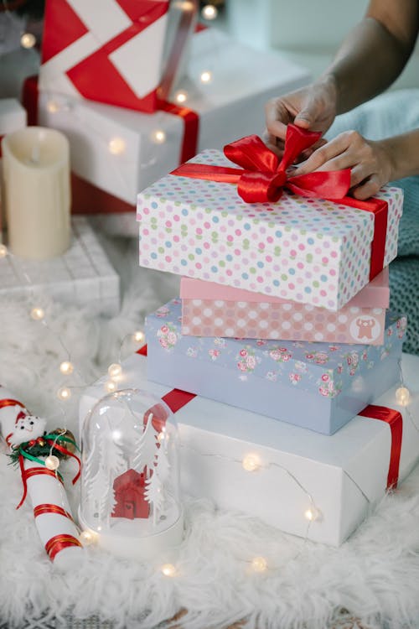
**What is the longest dimension of the blue floral gift box located at (274, 370)? Reply in plain English.**
My estimate is 26 cm.

**In this picture, how far from the camera is the pink gift box located at (282, 314)? Reply in plain English.**
Somewhere near 146 cm.

**Camera distance of the blue floral gift box located at (274, 370)? Reply in plain English.**
145 cm from the camera.

